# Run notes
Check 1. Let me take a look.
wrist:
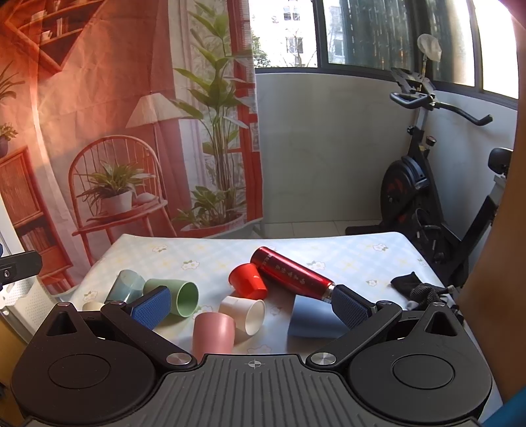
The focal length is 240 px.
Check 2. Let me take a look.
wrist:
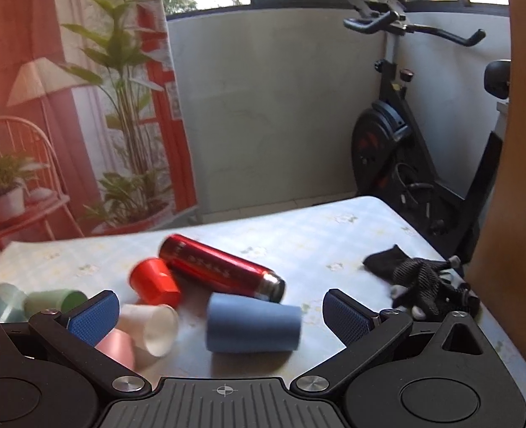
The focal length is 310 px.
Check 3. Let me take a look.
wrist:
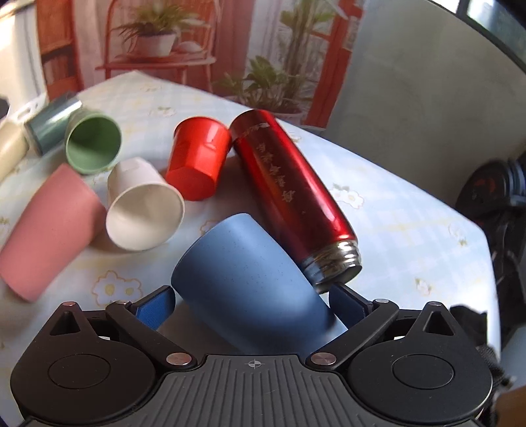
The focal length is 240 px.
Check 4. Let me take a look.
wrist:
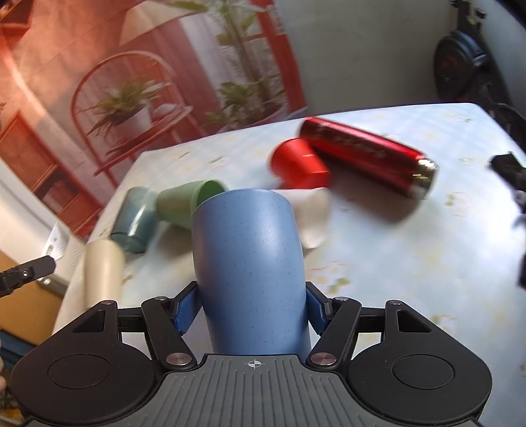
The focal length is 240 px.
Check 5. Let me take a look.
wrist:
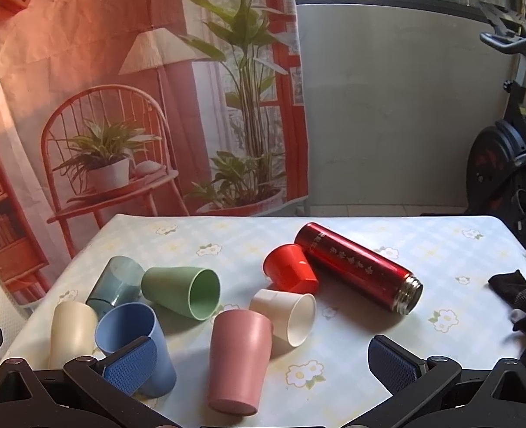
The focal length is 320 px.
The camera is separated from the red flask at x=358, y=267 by 41.6 centimeters.
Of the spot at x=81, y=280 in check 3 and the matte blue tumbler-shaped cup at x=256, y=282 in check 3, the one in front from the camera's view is the matte blue tumbler-shaped cup at x=256, y=282 in check 3.
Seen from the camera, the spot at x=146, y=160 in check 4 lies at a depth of 58.8 centimeters.
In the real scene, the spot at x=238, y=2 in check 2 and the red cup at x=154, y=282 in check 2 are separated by 140.9 centimeters, point to point.
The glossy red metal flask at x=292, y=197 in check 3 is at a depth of 18.1 centimeters.
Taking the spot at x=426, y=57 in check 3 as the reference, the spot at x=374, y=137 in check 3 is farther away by 43.6 centimeters.
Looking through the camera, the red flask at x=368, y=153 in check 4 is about 26.4 centimeters away.
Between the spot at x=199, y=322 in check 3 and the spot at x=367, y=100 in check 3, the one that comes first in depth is the spot at x=199, y=322 in check 3.
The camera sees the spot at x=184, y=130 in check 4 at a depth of 89.3 centimeters.
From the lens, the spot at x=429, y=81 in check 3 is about 74.2 centimeters away.
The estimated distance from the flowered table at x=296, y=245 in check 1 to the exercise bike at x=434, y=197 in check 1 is 75.9 centimeters.
